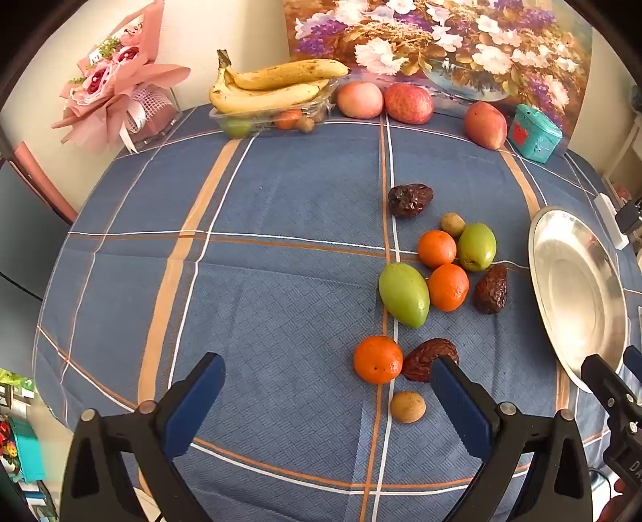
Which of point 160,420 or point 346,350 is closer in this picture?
point 160,420

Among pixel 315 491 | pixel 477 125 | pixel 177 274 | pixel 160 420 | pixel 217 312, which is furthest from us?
pixel 477 125

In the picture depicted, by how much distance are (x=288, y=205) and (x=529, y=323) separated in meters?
0.28

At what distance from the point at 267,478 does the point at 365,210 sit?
26.9 cm

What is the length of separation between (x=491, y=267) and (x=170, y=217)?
0.38 metres

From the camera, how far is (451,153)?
0.906 ft

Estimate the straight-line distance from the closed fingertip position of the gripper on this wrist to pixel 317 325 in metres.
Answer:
0.07

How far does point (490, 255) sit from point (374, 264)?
111mm

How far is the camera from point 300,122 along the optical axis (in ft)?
0.98

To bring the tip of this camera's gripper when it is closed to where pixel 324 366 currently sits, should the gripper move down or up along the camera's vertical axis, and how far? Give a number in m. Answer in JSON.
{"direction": "down", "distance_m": 0.032}

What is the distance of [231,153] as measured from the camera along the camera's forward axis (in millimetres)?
309

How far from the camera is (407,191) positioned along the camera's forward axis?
21.8 centimetres

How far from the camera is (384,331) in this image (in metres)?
0.20

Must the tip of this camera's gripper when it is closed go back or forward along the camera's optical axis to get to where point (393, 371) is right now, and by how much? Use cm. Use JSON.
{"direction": "forward", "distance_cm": 3.0}

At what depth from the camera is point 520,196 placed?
0.781ft

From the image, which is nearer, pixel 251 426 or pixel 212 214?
pixel 251 426

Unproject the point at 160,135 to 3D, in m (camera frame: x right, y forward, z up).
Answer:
(-0.363, 0.383, 0.323)

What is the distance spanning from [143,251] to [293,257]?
0.673 ft

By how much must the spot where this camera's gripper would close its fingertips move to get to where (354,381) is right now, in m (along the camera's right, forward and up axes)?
(0.024, 0.050, -0.043)

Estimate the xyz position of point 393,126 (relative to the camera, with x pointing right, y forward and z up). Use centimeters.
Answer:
(10.4, 30.9, 23.5)

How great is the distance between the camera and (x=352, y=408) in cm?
17.3

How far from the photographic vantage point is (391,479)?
14.5 cm

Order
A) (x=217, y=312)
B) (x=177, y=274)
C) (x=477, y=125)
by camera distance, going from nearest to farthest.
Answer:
(x=217, y=312)
(x=177, y=274)
(x=477, y=125)

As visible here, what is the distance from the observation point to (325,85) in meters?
0.28

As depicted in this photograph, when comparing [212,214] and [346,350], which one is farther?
[212,214]

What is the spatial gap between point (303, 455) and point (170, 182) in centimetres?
39.4

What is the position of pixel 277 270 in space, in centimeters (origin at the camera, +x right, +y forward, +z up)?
(-4.4, 22.6, 1.1)
